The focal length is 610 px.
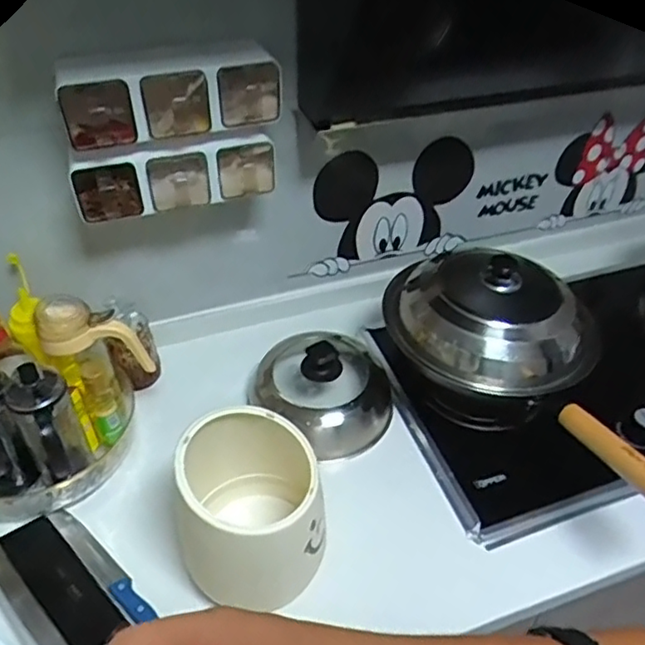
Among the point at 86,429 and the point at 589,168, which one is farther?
the point at 589,168

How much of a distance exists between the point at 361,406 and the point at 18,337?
0.482 metres

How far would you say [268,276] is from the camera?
3.478ft

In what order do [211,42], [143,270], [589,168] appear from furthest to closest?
1. [589,168]
2. [143,270]
3. [211,42]

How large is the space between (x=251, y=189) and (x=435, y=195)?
0.370m

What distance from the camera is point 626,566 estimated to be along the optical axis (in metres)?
0.774

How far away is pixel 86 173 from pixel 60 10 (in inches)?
7.48

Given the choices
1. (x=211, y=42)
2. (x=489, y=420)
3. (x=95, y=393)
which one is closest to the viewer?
(x=211, y=42)

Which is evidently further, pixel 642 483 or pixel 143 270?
pixel 143 270

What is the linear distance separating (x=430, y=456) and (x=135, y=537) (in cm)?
44.2

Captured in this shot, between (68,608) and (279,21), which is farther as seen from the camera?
(279,21)

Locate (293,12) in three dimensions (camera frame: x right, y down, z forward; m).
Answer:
(-0.036, -0.389, 0.761)

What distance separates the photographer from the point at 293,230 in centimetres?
101.1

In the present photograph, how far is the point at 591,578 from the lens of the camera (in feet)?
2.468

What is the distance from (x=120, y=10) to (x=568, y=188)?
2.720ft

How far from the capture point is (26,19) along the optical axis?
0.709 m

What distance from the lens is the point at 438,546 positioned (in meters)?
0.784

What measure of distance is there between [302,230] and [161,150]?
0.313 meters

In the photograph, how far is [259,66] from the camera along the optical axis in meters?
0.699

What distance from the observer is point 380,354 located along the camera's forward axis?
1.020m

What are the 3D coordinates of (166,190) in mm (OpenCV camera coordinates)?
(-198, -167, 769)

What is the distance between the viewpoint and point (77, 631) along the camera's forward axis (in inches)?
26.81

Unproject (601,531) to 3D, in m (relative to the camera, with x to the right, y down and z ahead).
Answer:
(0.368, 0.276, 0.800)
